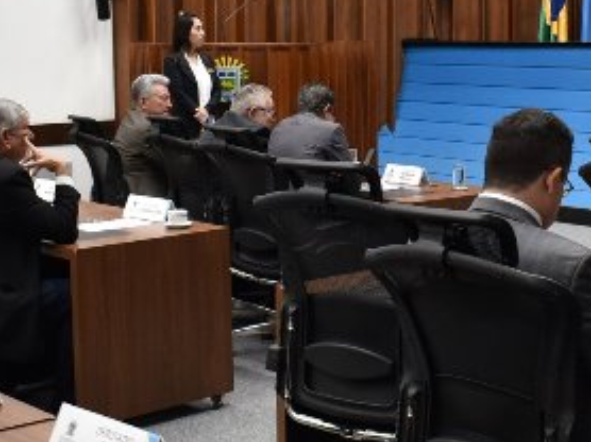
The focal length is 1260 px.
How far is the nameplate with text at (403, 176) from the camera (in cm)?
618.4
